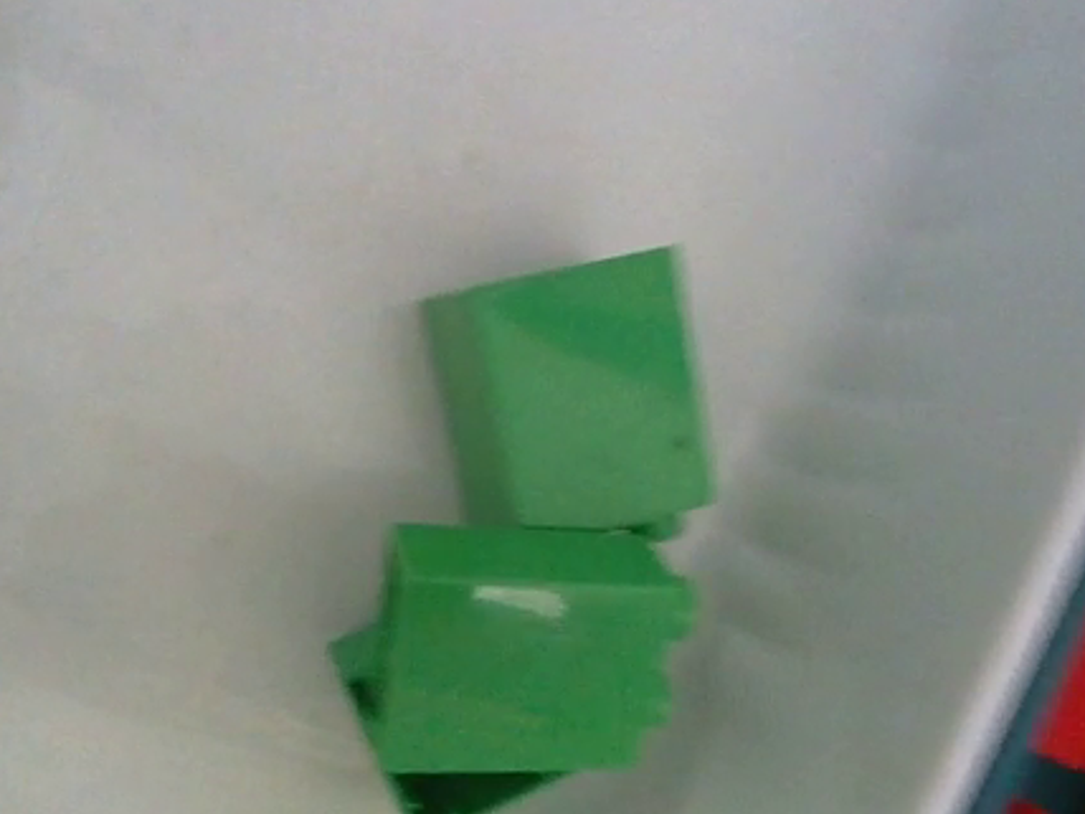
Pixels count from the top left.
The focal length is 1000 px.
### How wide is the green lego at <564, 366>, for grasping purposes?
3.9 centimeters

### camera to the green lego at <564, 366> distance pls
14.0 centimeters

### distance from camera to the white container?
15.3 centimeters

